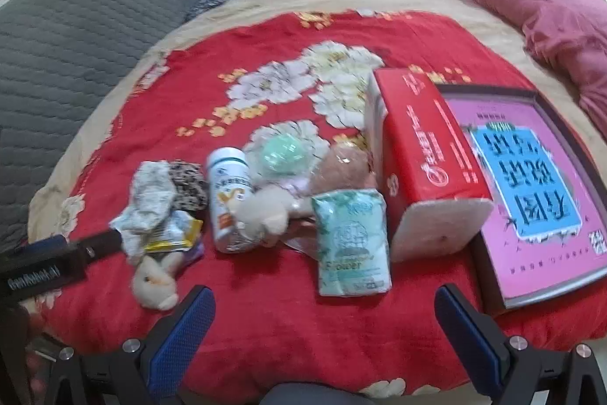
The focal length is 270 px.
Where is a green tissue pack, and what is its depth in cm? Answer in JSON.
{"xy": [354, 244], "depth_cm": 18.9}
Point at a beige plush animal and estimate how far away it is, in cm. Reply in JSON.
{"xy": [264, 214], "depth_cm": 20.5}
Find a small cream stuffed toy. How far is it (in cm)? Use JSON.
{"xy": [154, 284], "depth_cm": 21.6}
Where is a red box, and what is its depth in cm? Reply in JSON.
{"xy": [426, 152], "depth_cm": 18.5}
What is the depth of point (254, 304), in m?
0.217
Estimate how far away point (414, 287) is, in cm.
20.7
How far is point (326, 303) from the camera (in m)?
0.207
